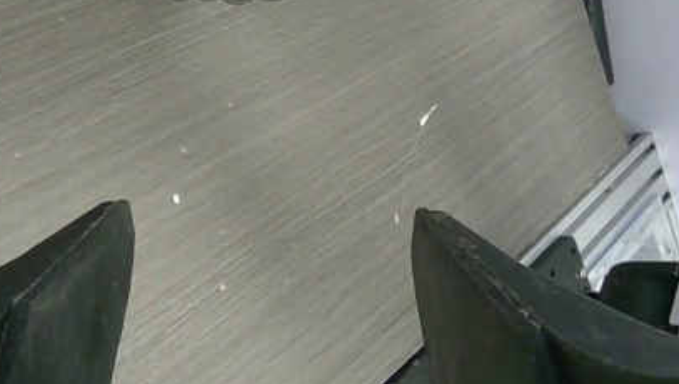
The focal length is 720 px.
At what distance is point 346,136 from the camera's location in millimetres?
517

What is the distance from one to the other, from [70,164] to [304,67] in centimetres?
18.0

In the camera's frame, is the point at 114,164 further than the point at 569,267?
No

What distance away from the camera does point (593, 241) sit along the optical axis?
733 millimetres

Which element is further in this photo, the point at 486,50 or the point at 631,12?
the point at 631,12

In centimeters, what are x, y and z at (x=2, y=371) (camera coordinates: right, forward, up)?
(-3.7, 7.8, -2.0)

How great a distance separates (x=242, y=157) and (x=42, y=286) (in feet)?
1.193

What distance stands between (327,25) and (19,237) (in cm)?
25.9

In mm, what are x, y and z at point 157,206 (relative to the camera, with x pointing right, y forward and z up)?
(-106, 414, -8)

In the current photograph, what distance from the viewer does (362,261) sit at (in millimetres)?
522

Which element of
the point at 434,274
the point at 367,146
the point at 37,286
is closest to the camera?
the point at 37,286

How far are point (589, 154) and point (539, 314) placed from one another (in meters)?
0.692

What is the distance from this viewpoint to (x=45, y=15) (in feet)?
1.216

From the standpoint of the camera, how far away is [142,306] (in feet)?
1.330

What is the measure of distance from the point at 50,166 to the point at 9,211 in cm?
3.2

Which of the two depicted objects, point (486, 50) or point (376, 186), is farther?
point (486, 50)

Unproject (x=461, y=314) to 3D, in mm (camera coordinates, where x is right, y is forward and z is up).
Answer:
(18, 111, -18)

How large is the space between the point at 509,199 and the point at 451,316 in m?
0.544

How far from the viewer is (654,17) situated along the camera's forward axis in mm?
760

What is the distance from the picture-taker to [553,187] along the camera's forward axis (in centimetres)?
69.2

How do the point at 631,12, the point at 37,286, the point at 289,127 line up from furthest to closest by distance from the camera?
1. the point at 631,12
2. the point at 289,127
3. the point at 37,286

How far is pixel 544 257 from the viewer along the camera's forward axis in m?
0.671

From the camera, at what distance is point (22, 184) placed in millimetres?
361
